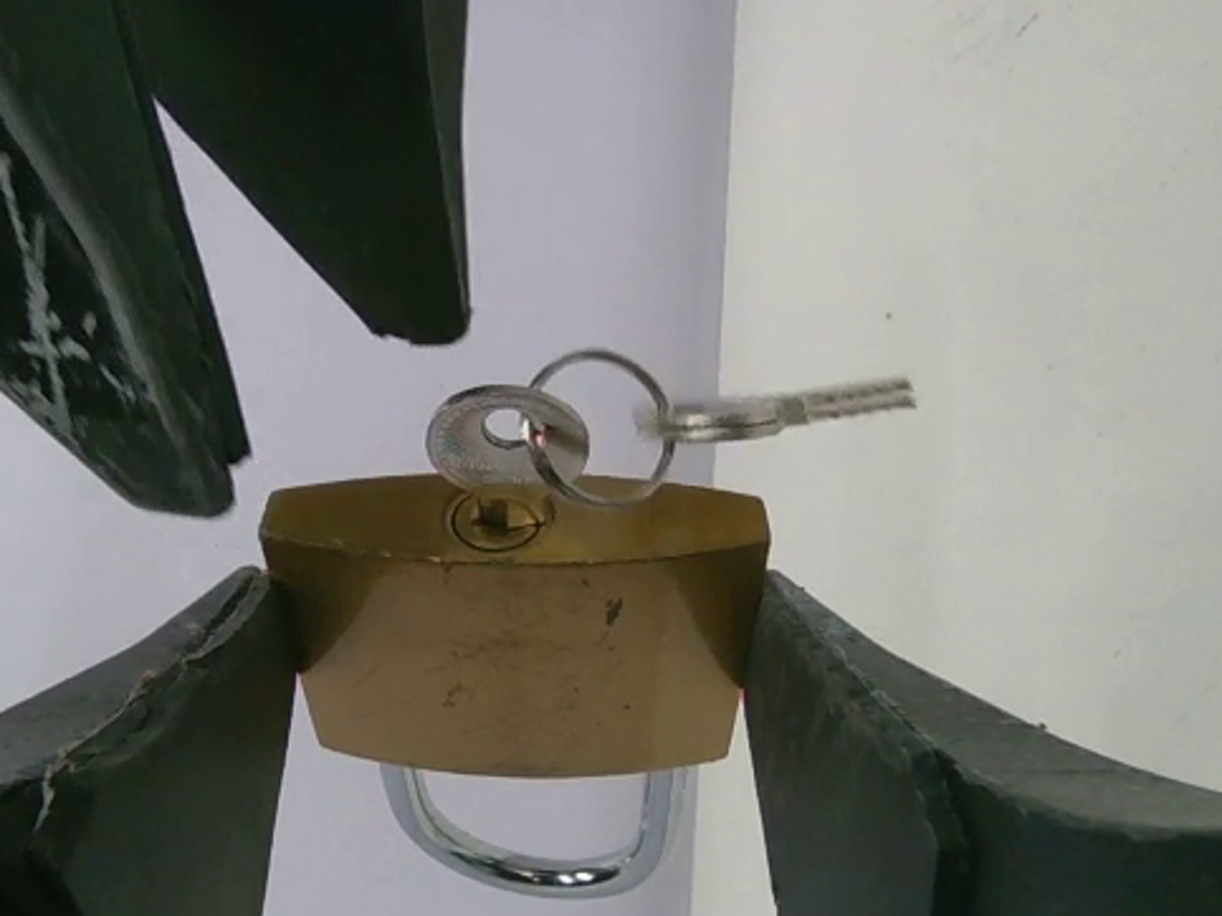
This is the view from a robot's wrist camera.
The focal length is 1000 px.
Input: How wide is the rectangular brass padlock, for grasping purposes? (Unit: mm)
Output: 42 mm.
Input: Measure the rectangular brass padlock for me, longest side. (Unit: mm)
Output: 63 mm.
